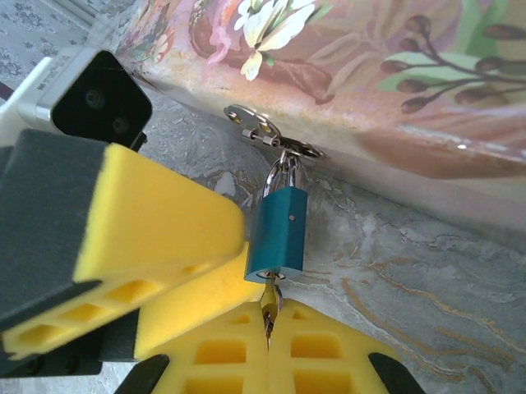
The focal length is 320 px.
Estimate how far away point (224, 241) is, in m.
0.085
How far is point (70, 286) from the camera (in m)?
0.063
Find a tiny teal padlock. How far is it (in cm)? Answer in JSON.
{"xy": [280, 215], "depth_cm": 9.1}
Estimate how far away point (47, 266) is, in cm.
6.6
